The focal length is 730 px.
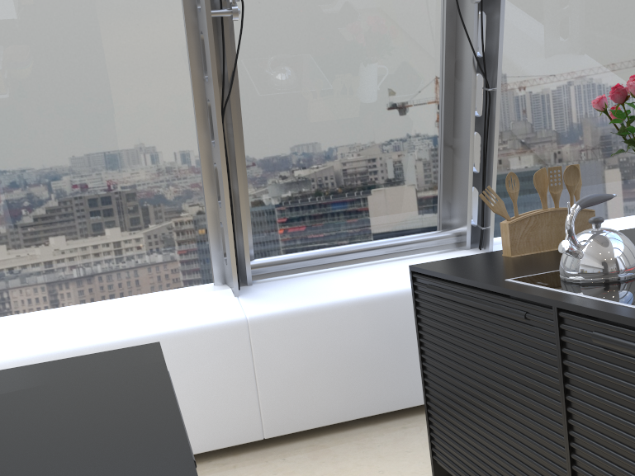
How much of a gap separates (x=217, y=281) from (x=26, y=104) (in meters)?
1.23

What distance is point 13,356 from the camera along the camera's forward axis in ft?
10.1

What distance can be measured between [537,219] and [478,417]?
0.76 meters

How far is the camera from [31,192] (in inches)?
133

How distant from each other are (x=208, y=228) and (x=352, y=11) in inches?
49.5

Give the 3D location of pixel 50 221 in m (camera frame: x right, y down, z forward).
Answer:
(-1.25, -0.08, 3.44)

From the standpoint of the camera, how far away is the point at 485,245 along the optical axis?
386 centimetres

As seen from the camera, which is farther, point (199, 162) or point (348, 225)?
point (348, 225)

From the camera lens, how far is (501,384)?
2.16 metres

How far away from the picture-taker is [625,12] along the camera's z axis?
3.94 m

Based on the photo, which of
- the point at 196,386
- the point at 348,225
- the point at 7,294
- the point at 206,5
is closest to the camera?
the point at 206,5

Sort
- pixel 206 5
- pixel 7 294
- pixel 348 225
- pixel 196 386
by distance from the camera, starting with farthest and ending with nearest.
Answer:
pixel 348 225, pixel 7 294, pixel 196 386, pixel 206 5

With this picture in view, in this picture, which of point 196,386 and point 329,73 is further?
point 329,73

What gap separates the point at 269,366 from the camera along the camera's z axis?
11.0ft

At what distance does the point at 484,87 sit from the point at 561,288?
1.88 metres

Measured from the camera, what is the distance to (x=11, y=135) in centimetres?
327

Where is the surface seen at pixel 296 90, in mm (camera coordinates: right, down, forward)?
(-104, -713, 3567)

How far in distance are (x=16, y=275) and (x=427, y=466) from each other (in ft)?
6.86

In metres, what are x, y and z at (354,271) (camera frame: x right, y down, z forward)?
(0.19, 0.17, 3.71)

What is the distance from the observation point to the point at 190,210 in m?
3.62

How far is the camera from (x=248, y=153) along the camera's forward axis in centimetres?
360

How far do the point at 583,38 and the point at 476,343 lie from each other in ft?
7.63

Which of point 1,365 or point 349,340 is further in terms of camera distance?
point 349,340
